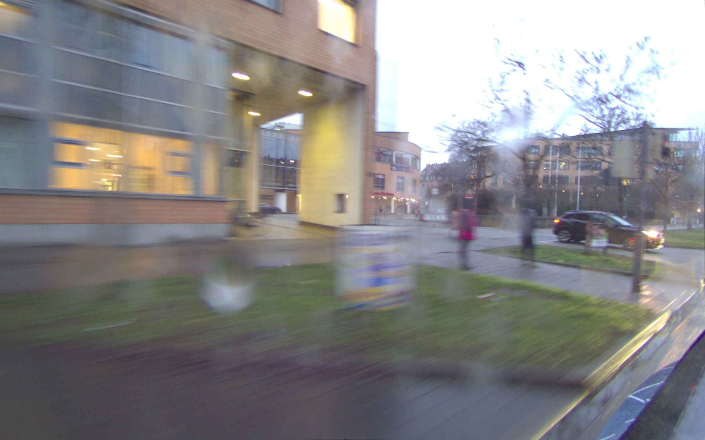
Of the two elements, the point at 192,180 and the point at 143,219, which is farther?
the point at 192,180

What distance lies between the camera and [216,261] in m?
8.25

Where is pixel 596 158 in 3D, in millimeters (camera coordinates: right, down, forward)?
(13034, -2894, 19122)

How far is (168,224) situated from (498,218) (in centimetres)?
2836

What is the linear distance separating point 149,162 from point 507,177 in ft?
90.6

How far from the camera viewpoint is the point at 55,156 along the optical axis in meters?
13.1

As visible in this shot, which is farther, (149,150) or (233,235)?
(149,150)

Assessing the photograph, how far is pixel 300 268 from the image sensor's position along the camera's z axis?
764 cm

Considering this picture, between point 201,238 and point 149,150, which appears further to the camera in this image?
point 149,150

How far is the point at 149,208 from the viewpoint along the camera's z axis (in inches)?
422

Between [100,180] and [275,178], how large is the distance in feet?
148

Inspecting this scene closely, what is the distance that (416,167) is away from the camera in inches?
2649

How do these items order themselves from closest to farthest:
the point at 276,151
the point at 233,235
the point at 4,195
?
the point at 4,195 → the point at 233,235 → the point at 276,151

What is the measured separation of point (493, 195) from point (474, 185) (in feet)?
16.3

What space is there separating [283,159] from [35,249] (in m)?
45.1

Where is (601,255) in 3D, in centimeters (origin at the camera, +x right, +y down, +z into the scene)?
(821, 124, 1181)

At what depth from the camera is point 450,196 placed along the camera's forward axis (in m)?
34.0

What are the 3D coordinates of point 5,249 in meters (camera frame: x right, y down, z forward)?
(-8.00, 0.75, 8.52)

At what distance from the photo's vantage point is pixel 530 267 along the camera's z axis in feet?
31.2

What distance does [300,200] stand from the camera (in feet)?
66.6

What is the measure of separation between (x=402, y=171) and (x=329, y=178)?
4640cm

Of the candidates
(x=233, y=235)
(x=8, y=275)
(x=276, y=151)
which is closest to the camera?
(x=8, y=275)

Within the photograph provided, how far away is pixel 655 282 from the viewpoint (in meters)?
8.23
